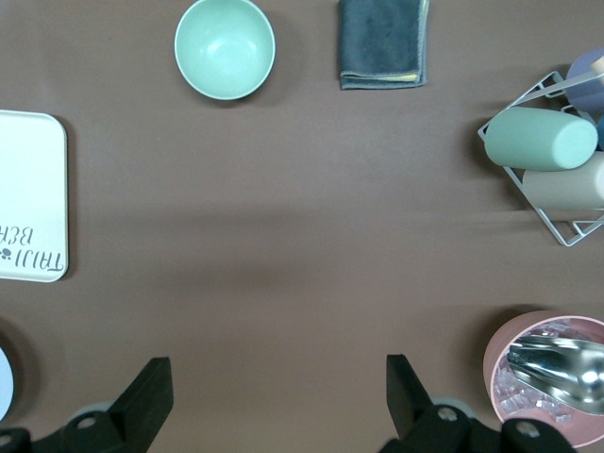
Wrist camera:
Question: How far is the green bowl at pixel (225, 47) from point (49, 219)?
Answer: Around 0.387 metres

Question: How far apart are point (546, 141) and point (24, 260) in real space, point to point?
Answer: Around 0.766 metres

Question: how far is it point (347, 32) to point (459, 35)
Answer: Around 0.161 metres

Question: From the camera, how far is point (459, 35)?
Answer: Around 0.520 metres

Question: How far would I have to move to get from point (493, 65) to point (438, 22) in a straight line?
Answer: Around 0.101 metres

